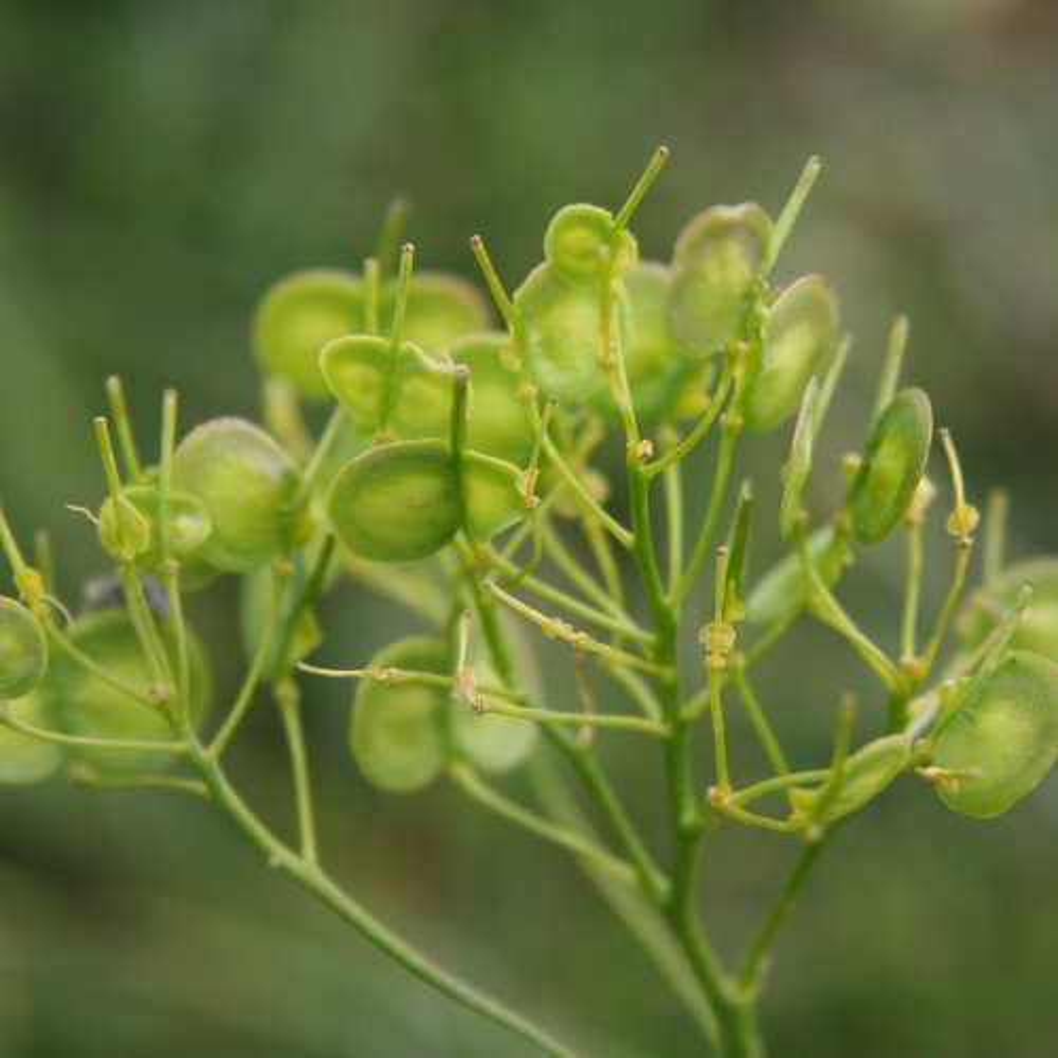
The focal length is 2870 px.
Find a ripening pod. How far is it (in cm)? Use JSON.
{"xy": [420, 500], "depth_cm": 13.3}
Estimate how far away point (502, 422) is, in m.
0.14
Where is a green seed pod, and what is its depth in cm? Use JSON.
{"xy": [108, 701], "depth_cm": 14.4}
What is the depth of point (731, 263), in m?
0.13
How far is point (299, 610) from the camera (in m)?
0.14
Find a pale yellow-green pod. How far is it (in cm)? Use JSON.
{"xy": [716, 276], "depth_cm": 13.2}
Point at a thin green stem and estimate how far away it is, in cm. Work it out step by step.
Location: (540, 824)
Opposite edges: (449, 771), (635, 881)
Apparent span = √((635 - 449)² + (881 - 771)²) = 216 px
True span ≈ 1.1 cm
Depth = focal length × true span / apparent span = 2870 × 1.1 / 216 = 14.6 cm
